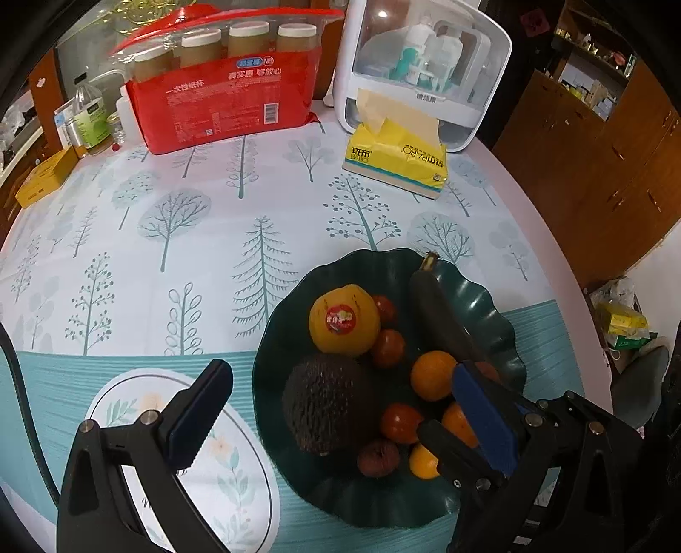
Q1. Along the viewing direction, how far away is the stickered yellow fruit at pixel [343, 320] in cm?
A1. approximately 17.0 centimetres

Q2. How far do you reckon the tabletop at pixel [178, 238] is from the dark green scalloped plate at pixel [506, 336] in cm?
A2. approximately 35.5 centimetres

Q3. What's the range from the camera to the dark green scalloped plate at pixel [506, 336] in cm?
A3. approximately 21.5 centimetres

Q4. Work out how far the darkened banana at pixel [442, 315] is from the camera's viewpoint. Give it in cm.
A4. approximately 20.4 centimetres

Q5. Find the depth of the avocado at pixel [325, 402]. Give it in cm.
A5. approximately 13.7 centimetres

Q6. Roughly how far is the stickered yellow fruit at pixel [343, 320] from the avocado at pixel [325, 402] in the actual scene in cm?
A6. approximately 5.5 centimetres

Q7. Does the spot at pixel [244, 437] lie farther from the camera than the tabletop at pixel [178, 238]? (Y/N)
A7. N

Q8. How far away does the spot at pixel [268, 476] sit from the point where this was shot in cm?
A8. approximately 15.7 centimetres

